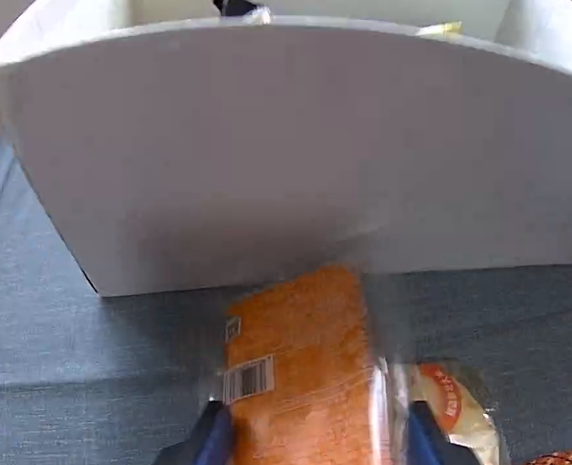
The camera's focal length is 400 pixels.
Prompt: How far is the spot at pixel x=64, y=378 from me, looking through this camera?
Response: 14.5 centimeters

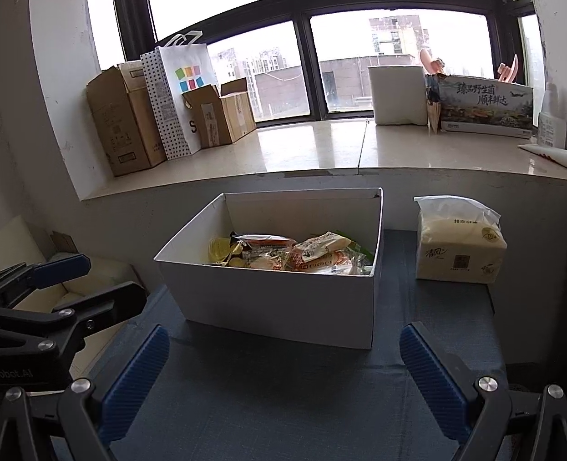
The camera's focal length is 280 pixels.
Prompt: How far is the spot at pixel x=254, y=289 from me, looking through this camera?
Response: 30.9 centimeters

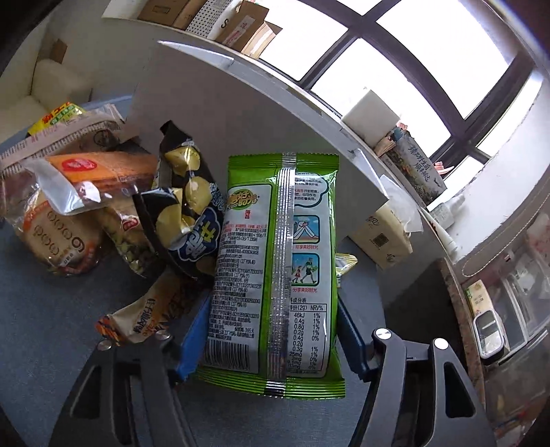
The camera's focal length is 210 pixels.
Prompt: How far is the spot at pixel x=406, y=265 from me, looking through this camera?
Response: 52.9 centimeters

